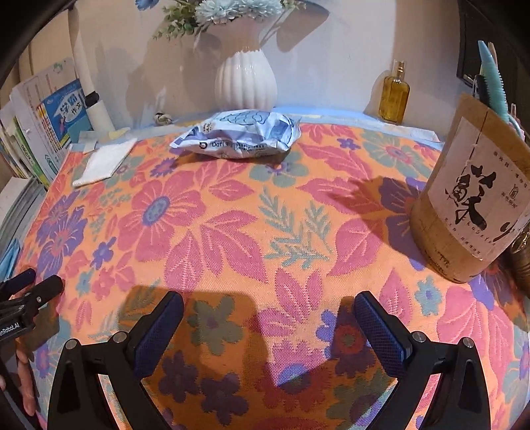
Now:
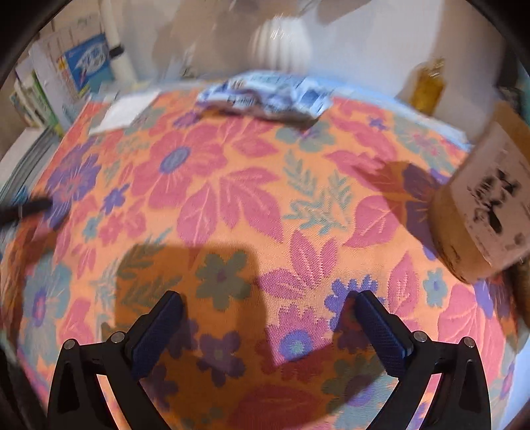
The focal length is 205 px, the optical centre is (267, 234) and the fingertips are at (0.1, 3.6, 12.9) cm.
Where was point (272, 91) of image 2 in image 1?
[241, 129]
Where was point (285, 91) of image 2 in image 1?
[253, 127]
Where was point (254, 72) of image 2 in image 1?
[222, 113]
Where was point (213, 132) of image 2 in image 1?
[189, 178]
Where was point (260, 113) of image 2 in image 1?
[232, 153]
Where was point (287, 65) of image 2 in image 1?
[253, 100]
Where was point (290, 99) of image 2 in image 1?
[260, 135]
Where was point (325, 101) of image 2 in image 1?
[293, 131]
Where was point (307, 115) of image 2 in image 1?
[278, 149]
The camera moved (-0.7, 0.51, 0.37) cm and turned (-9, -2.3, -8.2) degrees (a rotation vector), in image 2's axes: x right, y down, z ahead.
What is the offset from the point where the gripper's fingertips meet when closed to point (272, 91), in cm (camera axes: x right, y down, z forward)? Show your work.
Match in image 1: (241, 129)
Lens distortion: too large to triangulate
Estimated depth ≈ 15.8 cm
Right of the camera ≈ 0.5 cm
Down from the camera ≈ -13.5 cm
From the fingertips = (right, down, depth) − fingertips = (0.5, -13.5, 15.8) − (0.1, 3.6, 12.9) = (0.4, -17.1, 2.9) cm
Between the fingers? no
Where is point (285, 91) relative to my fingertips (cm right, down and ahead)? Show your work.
Match in image 1: (253, 127)
Lens distortion: too large to triangulate
Estimated depth ≈ 15.5 cm
Right of the camera ≈ 1.6 cm
Down from the camera ≈ -13.3 cm
From the fingertips = (right, down, depth) − fingertips = (1.6, -13.3, 15.5) − (0.1, 3.6, 12.9) = (1.5, -16.9, 2.6) cm
Between the fingers? no
